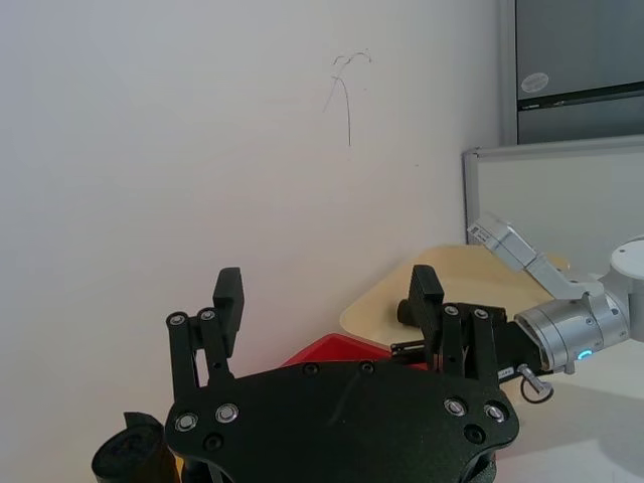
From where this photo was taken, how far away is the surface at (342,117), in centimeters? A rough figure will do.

about 62 cm

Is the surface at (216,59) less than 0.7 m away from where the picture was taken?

yes

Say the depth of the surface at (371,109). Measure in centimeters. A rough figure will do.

about 68 cm

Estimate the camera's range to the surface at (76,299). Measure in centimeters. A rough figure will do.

about 36 cm

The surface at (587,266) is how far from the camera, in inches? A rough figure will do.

about 34 in

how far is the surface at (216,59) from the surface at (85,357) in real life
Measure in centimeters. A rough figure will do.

about 34 cm

